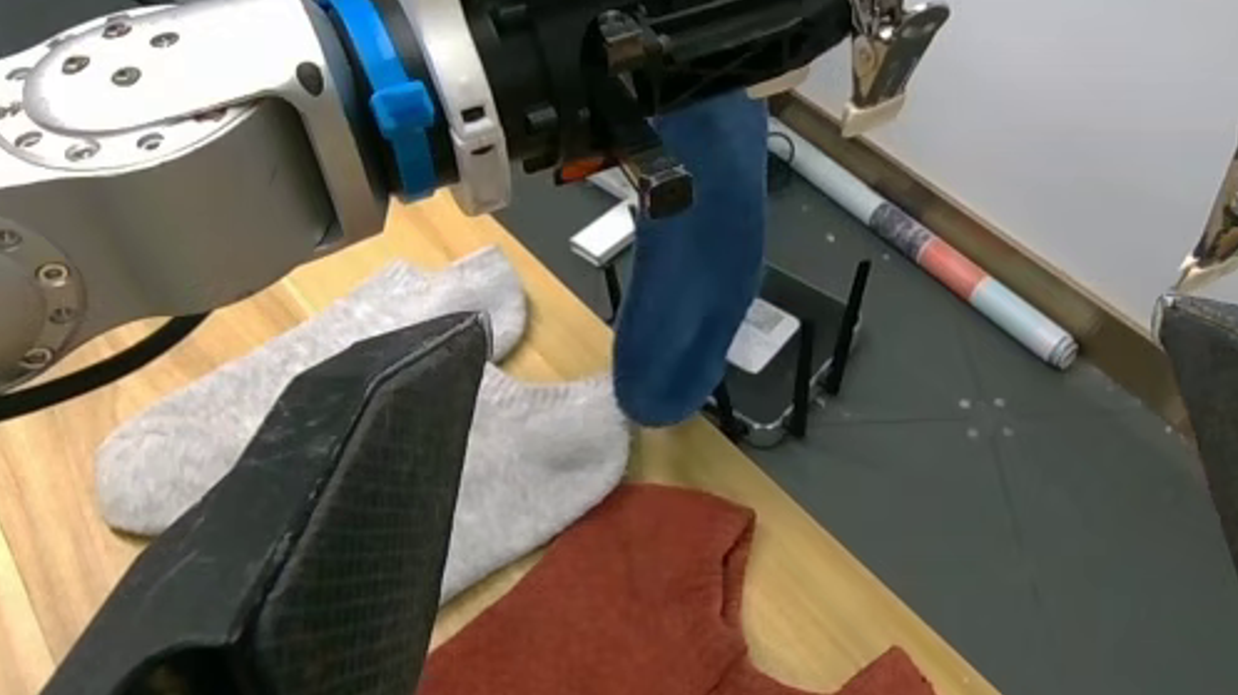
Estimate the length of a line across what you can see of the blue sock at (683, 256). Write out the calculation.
True span ≈ 4.8 cm
Edges: (637, 247), (761, 271)
Apparent span = sqrt((761 - 637)^2 + (271 - 247)^2) = 126 px
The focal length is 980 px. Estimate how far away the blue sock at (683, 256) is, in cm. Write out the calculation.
Depth = focal length * true span / apparent span = 980 * 4.8 / 126 = 37.3 cm
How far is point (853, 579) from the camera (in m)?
0.372
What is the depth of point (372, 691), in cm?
7.3
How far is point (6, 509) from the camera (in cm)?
38.5
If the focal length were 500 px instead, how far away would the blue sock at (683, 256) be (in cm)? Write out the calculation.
Depth = focal length * true span / apparent span = 500 * 4.8 / 126 = 19.0 cm
